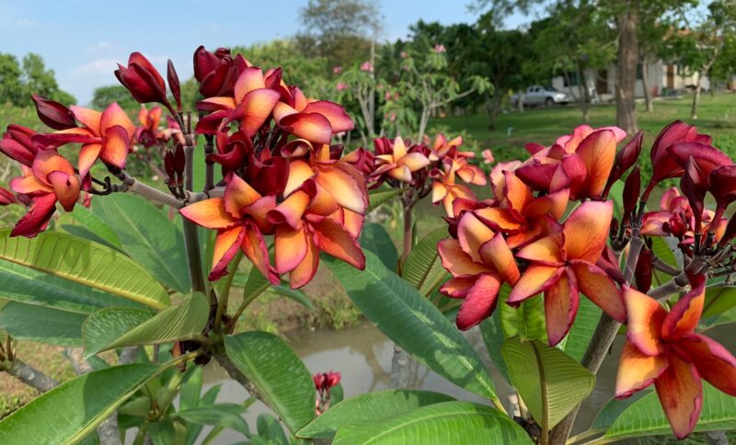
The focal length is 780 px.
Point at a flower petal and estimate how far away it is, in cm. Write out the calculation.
Location: (680, 395)
Edge pixels: (675, 354), (685, 437)
Size in pixels = √((685 - 675)² + (437 - 354)²) = 84 px
Actual size ≈ 5.4 cm
Distance = focal length · actual size / size in pixels = 780 · 5.4 / 84 = 50.1 cm
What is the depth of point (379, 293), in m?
0.70
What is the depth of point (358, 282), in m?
0.70
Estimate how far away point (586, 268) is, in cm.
51.9
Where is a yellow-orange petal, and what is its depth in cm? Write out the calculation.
Location: (560, 307)
Edge pixels: (554, 345), (567, 271)
Size in pixels = √((567 - 554)² + (345 - 271)²) = 75 px
Actual size ≈ 5.0 cm
Distance = focal length · actual size / size in pixels = 780 · 5.0 / 75 = 52.0 cm
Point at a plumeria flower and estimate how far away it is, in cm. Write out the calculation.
Location: (569, 269)
Edge pixels: (549, 343), (595, 201)
Size in pixels = √((595 - 549)² + (343 - 201)²) = 149 px
Actual size ≈ 9.9 cm
Distance = focal length · actual size / size in pixels = 780 · 9.9 / 149 = 51.8 cm
